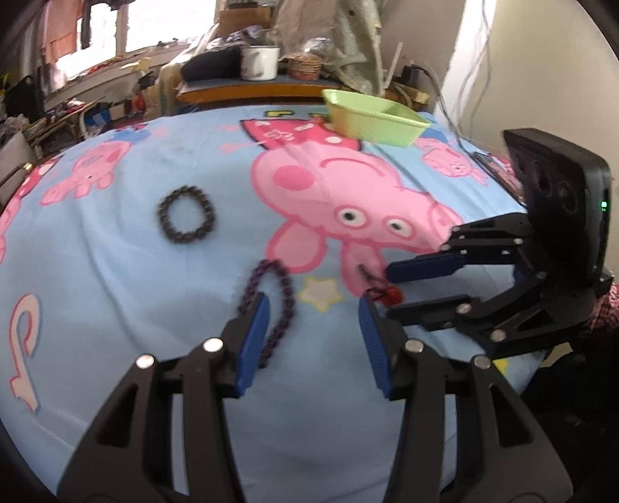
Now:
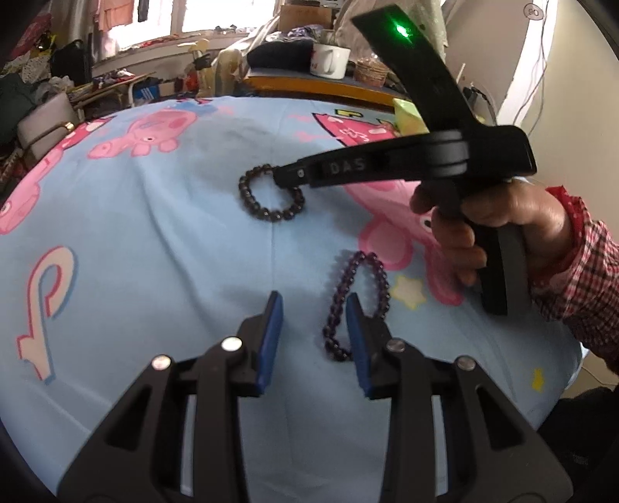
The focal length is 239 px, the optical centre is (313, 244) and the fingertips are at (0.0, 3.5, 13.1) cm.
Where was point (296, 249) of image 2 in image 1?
[208, 267]
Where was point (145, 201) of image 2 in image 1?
[85, 242]
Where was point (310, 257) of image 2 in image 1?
[221, 272]
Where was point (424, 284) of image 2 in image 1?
[339, 283]
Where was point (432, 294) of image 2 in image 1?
[349, 291]
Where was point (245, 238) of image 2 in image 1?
[164, 263]
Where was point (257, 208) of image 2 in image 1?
[172, 233]
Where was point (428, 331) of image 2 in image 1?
[343, 331]
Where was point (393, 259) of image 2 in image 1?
[301, 262]
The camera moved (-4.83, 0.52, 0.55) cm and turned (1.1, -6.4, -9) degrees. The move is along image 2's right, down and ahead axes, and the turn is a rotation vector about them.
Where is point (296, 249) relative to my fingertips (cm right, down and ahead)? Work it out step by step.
Match in image 1: (208, 267)
Lens distortion: too large to triangulate
Estimated depth: about 15.7 cm
Right of the camera = (x - centre x) * depth / focal length = (296 - 313) * 15.7 / 239 = -1.1 cm
Down from the camera = (y - centre y) * depth / focal length = (249 - 244) * 15.7 / 239 = 0.3 cm
From the fingertips = (right, down, depth) - fingertips = (-1.1, 0.3, 15.7) - (0.0, 3.5, 13.1) = (-1.1, -3.2, 2.6) cm
Between the fingers? no
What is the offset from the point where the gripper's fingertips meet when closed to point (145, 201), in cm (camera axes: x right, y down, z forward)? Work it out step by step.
Match in image 1: (85, 242)
Lens distortion: too large to triangulate
Estimated depth: about 16.2 cm
Right of the camera: about -14.1 cm
Down from the camera: about -3.6 cm
From the fingertips = (right, down, depth) - fingertips = (-14.1, -3.6, 16.2) - (0.0, 3.5, 13.1) = (-14.1, -7.1, 3.1) cm
Between the fingers? no
